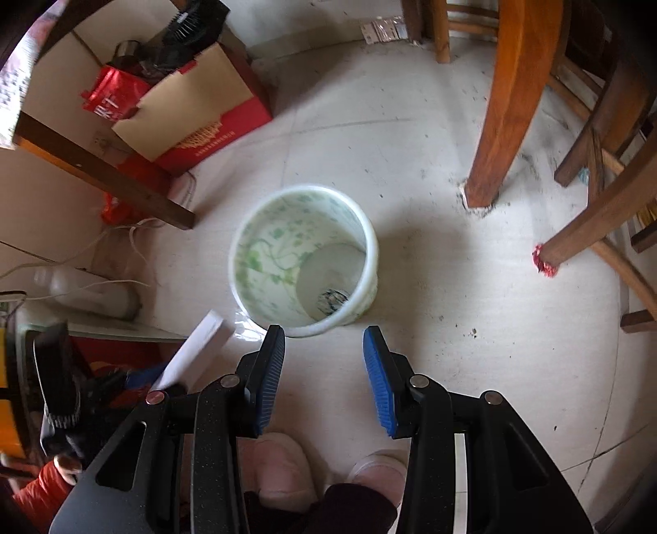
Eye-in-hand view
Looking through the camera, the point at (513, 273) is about 36.4 cm away.
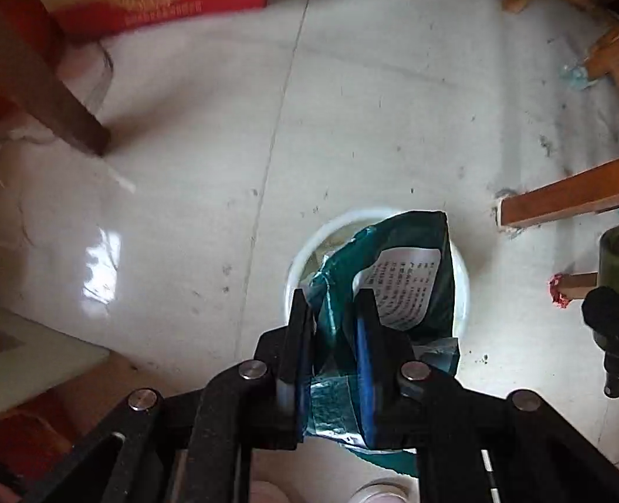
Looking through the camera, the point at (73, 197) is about 43.2 cm away.
